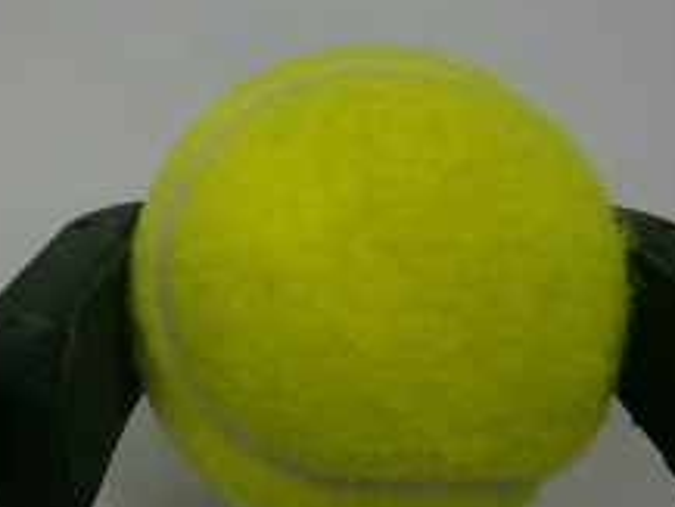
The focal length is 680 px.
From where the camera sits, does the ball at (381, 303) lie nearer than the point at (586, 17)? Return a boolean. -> True
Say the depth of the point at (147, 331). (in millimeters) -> 80 millimeters.
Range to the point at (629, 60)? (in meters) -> I'd say 0.19 meters.
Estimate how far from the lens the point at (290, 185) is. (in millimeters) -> Looks like 72 millimeters.
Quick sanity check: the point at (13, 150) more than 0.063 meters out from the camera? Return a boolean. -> True
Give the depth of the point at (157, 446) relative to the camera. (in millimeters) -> Estimated at 132 millimeters.
